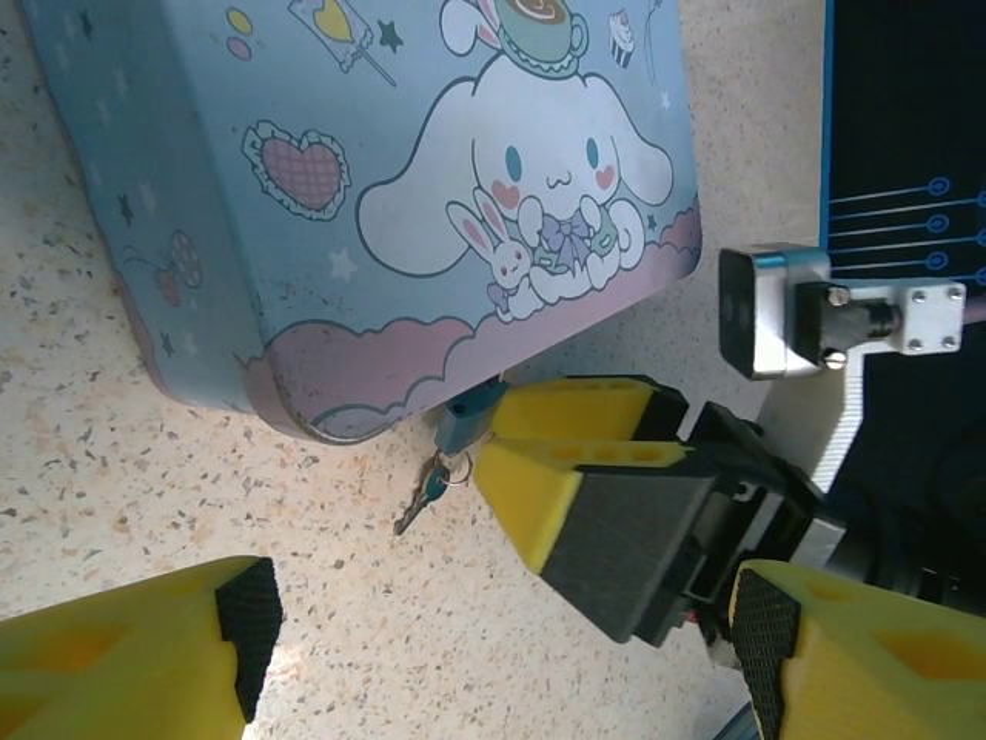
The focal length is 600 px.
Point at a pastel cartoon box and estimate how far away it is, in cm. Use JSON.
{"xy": [361, 201], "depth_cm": 11.1}
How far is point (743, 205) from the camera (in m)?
0.445
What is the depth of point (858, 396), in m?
0.178
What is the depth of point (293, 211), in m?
0.102
